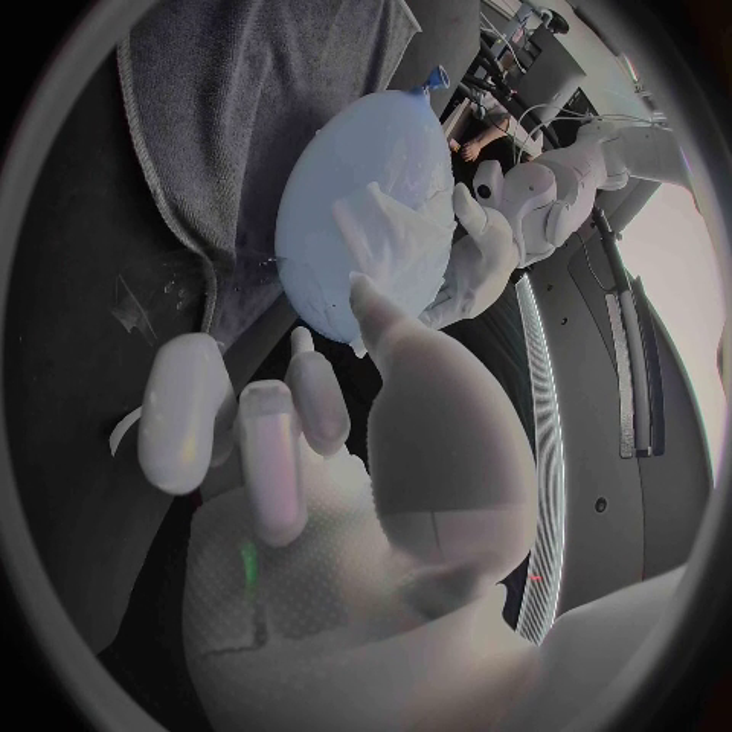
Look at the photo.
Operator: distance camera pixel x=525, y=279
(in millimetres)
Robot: 2048 mm
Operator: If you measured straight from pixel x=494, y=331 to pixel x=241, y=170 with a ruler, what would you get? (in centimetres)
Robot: 183.6 cm
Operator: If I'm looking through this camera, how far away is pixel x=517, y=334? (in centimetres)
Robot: 169.8 cm
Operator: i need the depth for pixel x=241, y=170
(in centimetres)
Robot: 9.0 cm
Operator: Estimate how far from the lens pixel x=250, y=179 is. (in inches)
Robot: 4.6 in
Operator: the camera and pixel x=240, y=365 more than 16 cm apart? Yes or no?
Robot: yes
